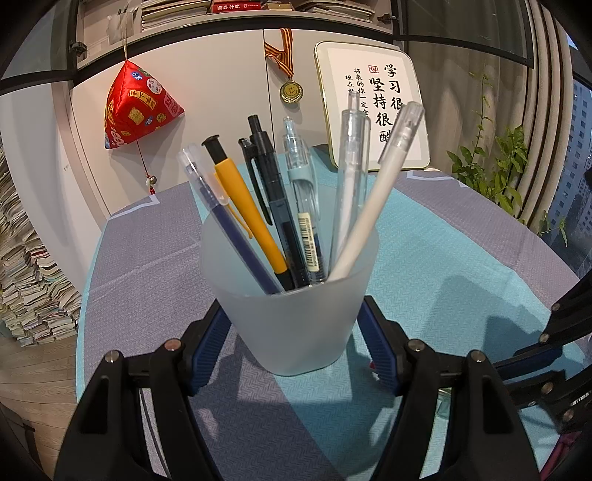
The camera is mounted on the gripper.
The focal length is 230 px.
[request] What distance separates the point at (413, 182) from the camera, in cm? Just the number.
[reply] 31.4
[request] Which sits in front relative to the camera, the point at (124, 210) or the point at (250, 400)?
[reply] point at (250, 400)
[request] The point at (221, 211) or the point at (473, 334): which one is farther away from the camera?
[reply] point at (473, 334)
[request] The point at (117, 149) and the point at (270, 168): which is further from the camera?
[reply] point at (117, 149)
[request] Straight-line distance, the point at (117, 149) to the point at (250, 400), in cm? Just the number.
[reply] 60.4
